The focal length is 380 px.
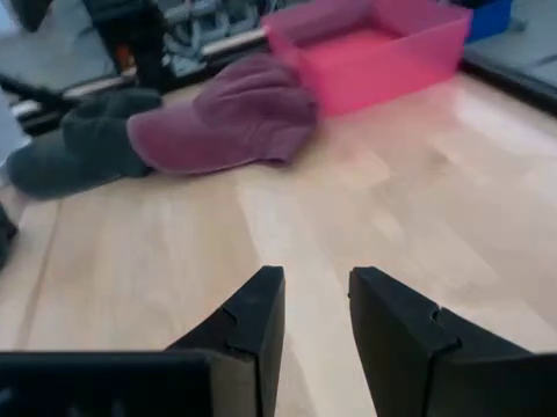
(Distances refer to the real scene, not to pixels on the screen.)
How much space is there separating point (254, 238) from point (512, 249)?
0.189 metres

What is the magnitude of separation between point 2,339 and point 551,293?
1.264ft

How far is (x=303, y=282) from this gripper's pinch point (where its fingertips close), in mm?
165

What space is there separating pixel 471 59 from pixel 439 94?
6.0 centimetres

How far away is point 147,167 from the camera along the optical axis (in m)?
0.417

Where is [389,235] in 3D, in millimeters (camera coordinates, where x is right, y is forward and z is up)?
(84, 286, -21)

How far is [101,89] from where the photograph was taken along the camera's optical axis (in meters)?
0.607

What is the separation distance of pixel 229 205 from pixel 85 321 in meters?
0.151

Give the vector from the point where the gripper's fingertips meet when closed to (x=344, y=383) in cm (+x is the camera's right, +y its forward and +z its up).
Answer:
(2.6, 10.3, -8.0)

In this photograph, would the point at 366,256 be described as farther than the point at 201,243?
No

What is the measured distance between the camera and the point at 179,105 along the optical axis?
0.415 metres

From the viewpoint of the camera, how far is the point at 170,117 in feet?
1.318

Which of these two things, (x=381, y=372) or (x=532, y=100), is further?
(x=532, y=100)

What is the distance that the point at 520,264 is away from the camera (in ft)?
0.800

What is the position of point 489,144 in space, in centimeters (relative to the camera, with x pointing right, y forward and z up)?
(19.3, 34.2, 5.9)

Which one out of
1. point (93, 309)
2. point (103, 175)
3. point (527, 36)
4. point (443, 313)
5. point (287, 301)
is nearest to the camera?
point (443, 313)

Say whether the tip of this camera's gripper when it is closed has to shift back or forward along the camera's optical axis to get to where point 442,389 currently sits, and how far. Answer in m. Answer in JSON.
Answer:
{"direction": "back", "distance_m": 0.052}

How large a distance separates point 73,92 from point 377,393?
672mm

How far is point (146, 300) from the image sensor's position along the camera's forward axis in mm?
287

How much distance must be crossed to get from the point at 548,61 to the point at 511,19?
2.309 ft

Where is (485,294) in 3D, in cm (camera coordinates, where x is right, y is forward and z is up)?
(13.0, 23.4, -5.4)

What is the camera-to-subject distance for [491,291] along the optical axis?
23.4 cm

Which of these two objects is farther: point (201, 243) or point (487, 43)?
point (487, 43)

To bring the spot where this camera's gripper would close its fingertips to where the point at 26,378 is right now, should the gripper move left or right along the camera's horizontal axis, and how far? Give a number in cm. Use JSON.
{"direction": "left", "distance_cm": 3.5}

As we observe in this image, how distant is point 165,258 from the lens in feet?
1.039

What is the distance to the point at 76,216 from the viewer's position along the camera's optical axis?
39.1cm

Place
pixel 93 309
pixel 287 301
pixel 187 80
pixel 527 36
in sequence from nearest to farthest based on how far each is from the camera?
pixel 287 301 → pixel 93 309 → pixel 187 80 → pixel 527 36
